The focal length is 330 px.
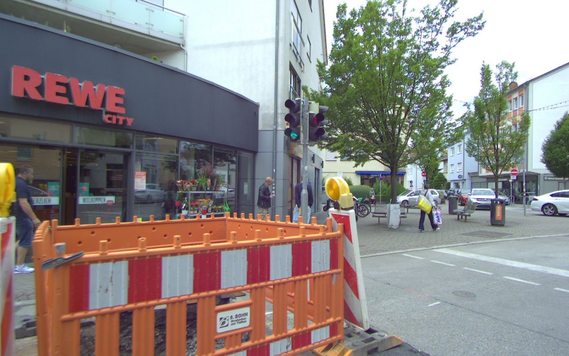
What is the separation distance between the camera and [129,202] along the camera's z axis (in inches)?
310

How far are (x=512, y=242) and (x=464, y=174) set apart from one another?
48.5m

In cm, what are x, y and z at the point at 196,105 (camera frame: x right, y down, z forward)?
(-250, -198, 937)

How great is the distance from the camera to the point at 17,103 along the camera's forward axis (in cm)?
617

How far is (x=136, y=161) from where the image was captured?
326 inches

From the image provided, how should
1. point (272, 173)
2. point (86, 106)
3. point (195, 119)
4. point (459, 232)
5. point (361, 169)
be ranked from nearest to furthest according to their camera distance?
point (86, 106), point (195, 119), point (459, 232), point (272, 173), point (361, 169)

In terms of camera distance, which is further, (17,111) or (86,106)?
(86,106)

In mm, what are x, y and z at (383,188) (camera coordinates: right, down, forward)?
(10142, 1059, 34535)

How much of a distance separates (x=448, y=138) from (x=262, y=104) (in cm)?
708

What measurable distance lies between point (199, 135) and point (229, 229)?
5.58 m

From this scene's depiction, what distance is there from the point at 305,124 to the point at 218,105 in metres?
4.06

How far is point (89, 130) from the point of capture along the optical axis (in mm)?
7639

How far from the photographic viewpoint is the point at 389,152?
11.7 meters

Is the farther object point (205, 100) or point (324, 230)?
point (324, 230)

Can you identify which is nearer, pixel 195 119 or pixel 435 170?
pixel 195 119

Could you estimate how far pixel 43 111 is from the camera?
647 cm

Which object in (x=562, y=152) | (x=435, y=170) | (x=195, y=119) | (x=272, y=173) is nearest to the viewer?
(x=195, y=119)

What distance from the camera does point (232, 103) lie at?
35.6ft

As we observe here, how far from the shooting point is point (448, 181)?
5892 cm

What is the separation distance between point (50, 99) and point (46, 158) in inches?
352

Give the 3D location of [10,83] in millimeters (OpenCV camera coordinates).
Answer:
(-4997, -1649, 5986)

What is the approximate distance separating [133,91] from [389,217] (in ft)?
30.1

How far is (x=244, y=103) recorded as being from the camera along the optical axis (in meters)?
11.6
